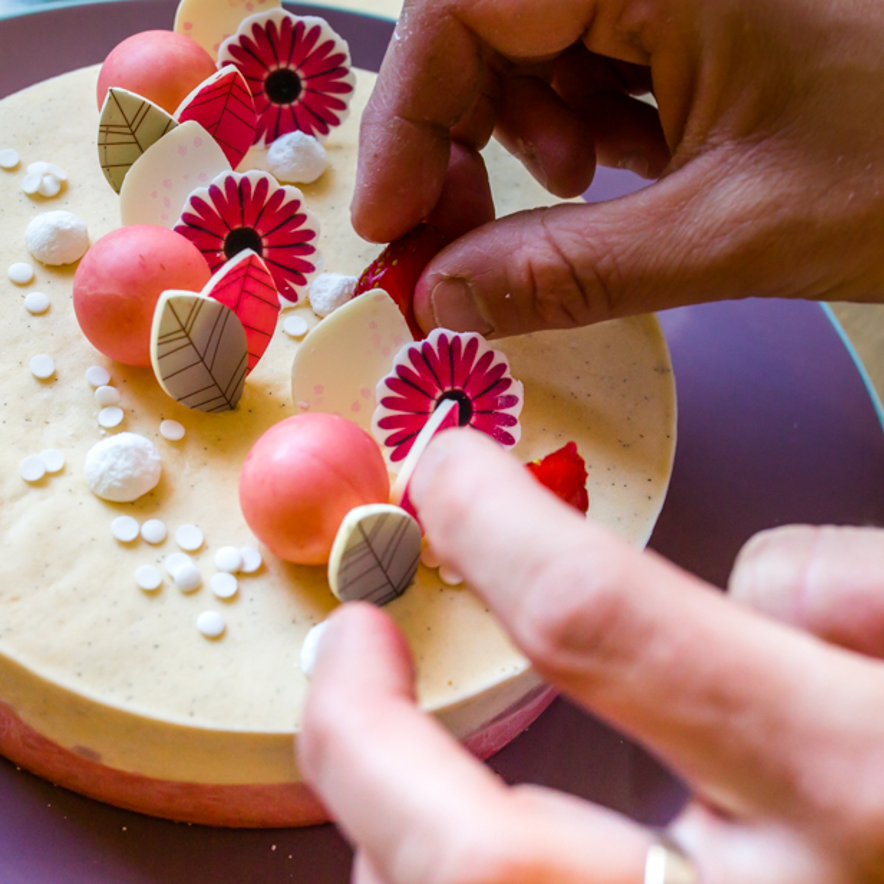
From where the camera is, is the red strawberry piece @ 403,269 the more distant one compared to the surface at 777,317?
No.

From where the camera is, is the surface at 695,388 the more distant one compared to the round cake?
Yes.

Where along the depth axis is the pink chocolate sphere @ 309,484, counting from the camera? Roughly is fine. Don't use digits.
Two hundred sixty-three millimetres.

what depth is the surface at 716,158 at
Roughly is fine. Don't use digits.
Two hundred seventy-nine millimetres.

How far back from the lens is the surface at 168,457? Roughly is fine. Don't use digits.
Two hundred eighty-nine millimetres.

dist the red strawberry piece @ 403,269 to the round cake @ 72,556? Roughly is fine. Don't use digits.
Ninety-three millimetres.

